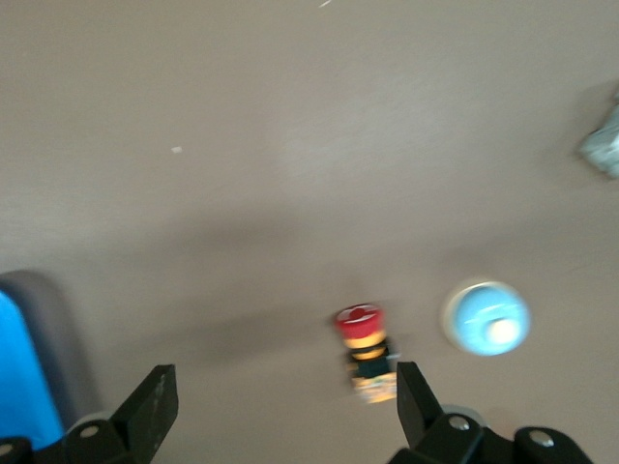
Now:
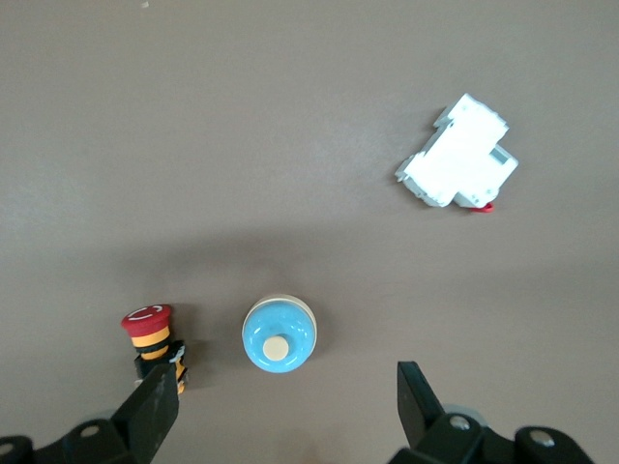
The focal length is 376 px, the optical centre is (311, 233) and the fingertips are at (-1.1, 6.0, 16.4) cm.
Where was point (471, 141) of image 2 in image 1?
out of view
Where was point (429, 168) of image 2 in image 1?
out of view
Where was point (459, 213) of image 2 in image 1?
out of view
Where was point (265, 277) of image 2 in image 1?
[459, 265]
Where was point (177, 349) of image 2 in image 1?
[389, 346]
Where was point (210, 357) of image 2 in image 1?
[416, 348]
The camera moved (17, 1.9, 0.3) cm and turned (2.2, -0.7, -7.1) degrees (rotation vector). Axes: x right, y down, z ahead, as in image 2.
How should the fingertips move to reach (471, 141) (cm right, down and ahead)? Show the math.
Match in image 1: out of view, so can't triangulate
Depth ≈ 28.0 cm
Right of the camera = (x − centre x) × depth / focal length = (471 − 311) × 28.0 / 376 = 11.9 cm
Down from the camera = (y − centre y) × depth / focal length = (141 − 233) × 28.0 / 376 = -6.9 cm
From the fingertips = (right, down, depth) − fingertips = (11.9, -6.9, 28.0) − (-1.1, 6.0, 16.4) = (13.0, -12.9, 11.6) cm
Between the fingers? no
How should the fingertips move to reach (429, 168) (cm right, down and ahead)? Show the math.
Match in image 1: out of view, so can't triangulate
Depth ≈ 28.2 cm
Right of the camera = (x − centre x) × depth / focal length = (429 − 311) × 28.2 / 376 = 8.8 cm
Down from the camera = (y − centre y) × depth / focal length = (168 − 233) × 28.2 / 376 = -4.9 cm
From the fingertips = (right, down, depth) − fingertips = (8.8, -4.9, 28.2) − (-1.1, 6.0, 16.4) = (9.9, -10.9, 11.8) cm
Between the fingers? no
